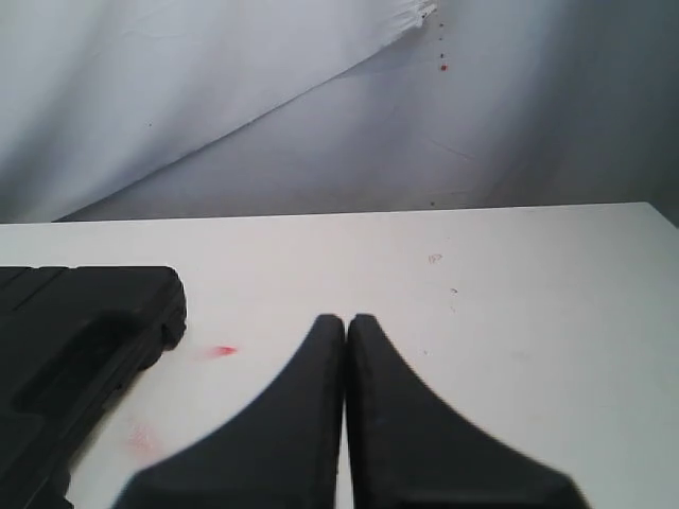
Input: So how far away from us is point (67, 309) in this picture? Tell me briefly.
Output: The distance between the lens and point (67, 309) is 0.441 meters.
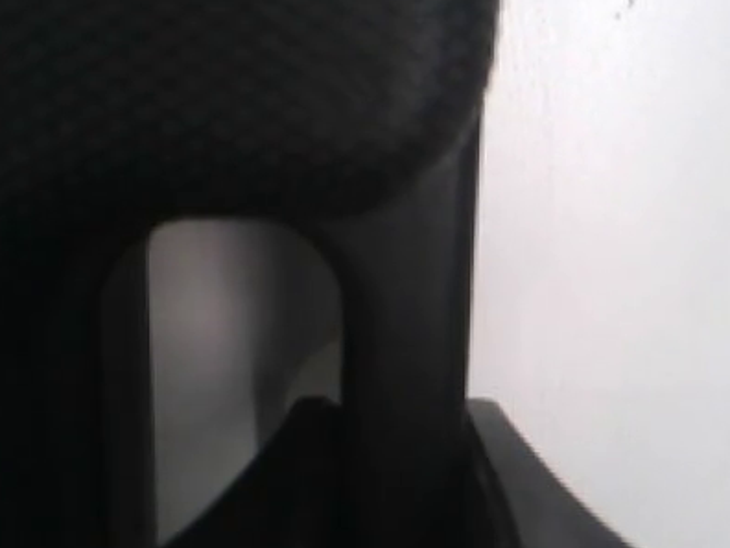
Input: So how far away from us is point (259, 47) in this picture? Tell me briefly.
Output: The distance between the lens and point (259, 47) is 0.078 meters.
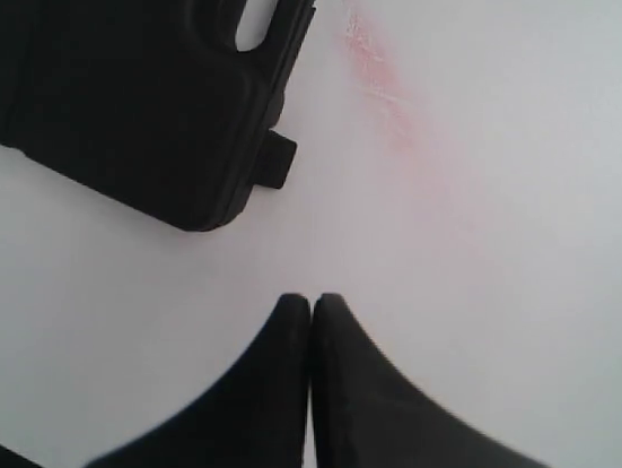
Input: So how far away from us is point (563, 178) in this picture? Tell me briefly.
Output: The distance between the lens and point (563, 178) is 0.280 meters.
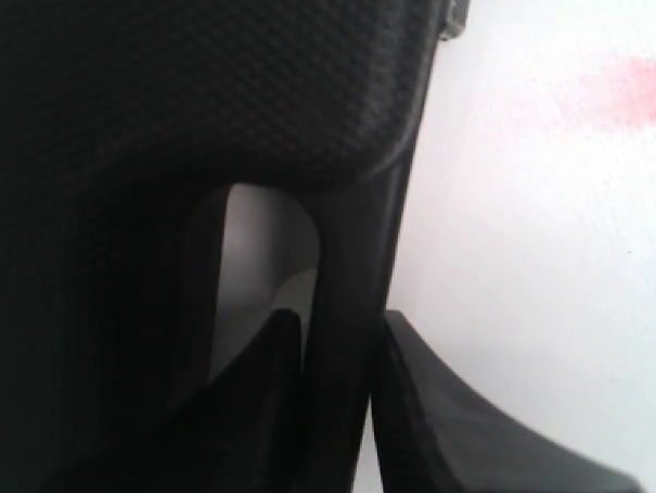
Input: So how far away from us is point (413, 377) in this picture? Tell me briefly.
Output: The distance between the lens and point (413, 377) is 0.085 meters.
